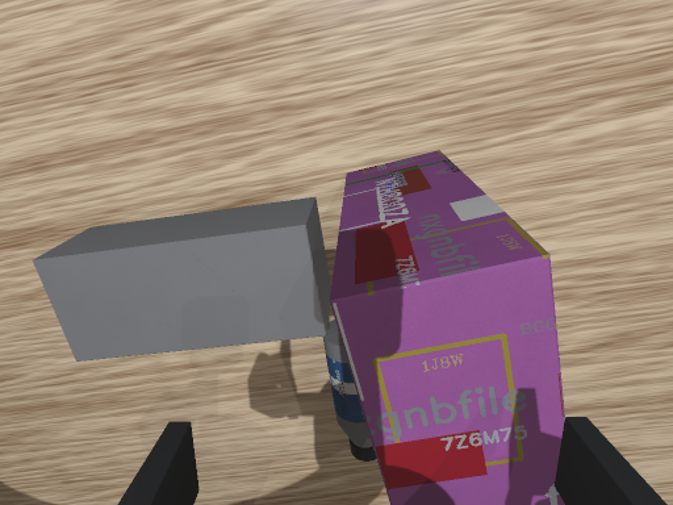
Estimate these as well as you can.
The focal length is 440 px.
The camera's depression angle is 68 degrees.
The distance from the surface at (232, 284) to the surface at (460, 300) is 7.1 inches.
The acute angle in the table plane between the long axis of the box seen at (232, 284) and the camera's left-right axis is 9 degrees.
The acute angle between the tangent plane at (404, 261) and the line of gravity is 0 degrees.
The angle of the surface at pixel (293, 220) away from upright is 1 degree.
